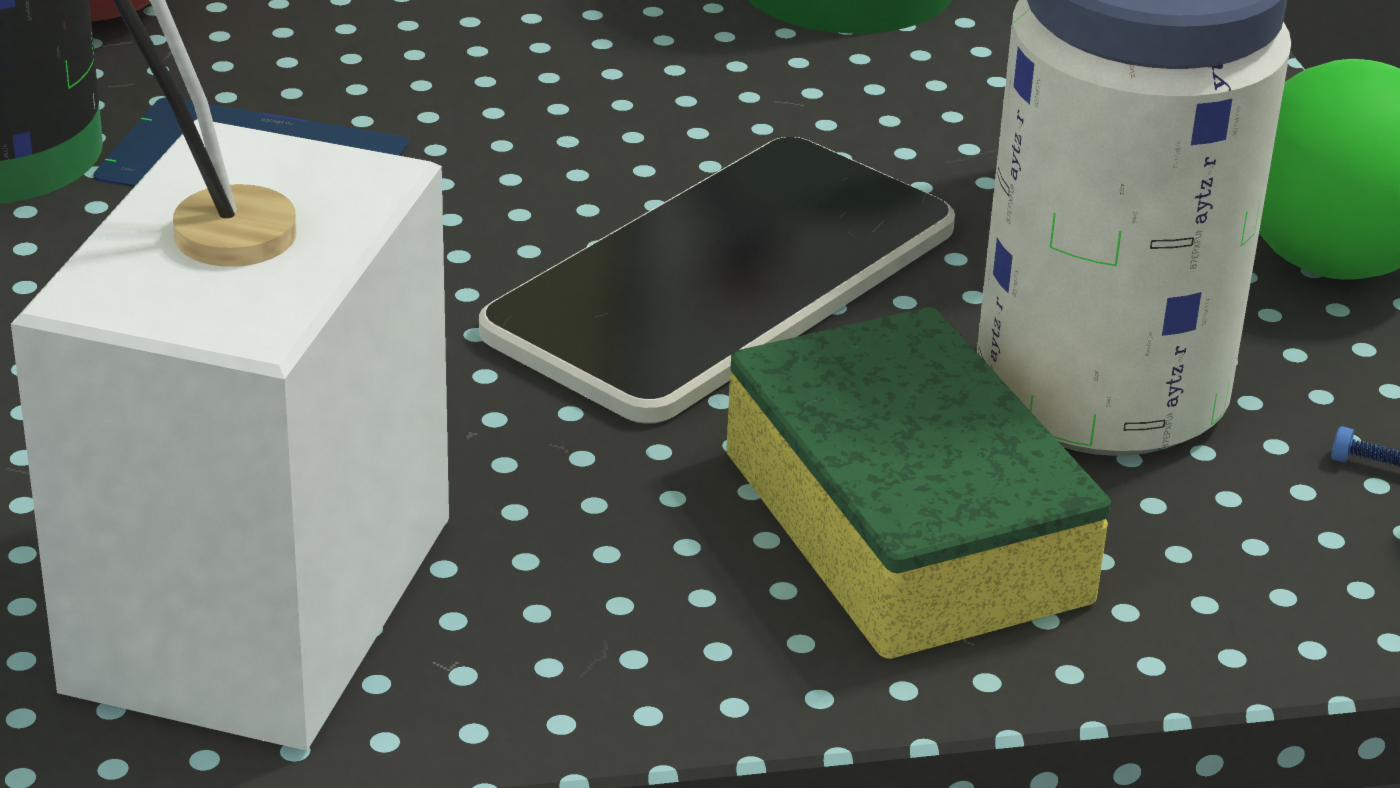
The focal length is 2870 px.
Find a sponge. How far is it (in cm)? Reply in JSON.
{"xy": [915, 481], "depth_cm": 71.7}
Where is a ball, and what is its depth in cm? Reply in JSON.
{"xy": [1337, 171], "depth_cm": 82.4}
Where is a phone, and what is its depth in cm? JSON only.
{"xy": [714, 277], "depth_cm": 83.9}
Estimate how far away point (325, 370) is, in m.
0.638
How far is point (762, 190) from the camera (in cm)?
88.0
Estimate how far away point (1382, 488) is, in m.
0.779
